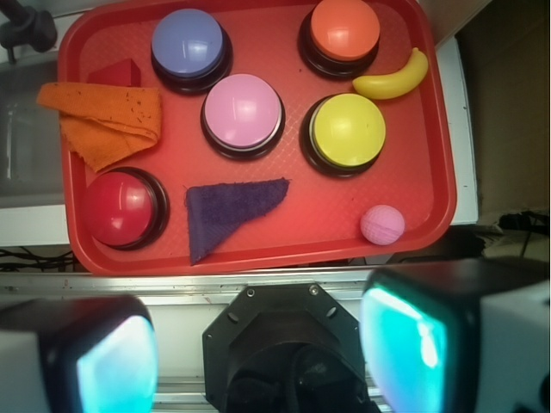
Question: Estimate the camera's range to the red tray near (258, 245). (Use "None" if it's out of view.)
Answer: roughly 302 mm

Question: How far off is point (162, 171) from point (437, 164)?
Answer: roughly 301 mm

